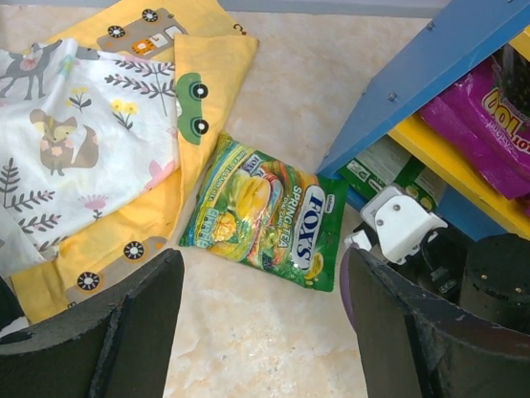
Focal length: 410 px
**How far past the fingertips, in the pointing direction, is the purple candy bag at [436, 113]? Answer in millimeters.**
213 mm in the pointing direction.

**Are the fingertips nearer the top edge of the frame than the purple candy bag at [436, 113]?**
No.

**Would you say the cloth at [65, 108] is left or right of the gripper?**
Left.

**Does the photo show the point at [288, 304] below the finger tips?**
Yes.

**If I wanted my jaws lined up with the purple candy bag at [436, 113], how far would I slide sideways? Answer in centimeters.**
Roughly 15 cm to the right.

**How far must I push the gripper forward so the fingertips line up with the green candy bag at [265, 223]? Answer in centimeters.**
I'd say 18 cm.

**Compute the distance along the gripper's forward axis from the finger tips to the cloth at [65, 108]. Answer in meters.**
Approximately 0.24 m.

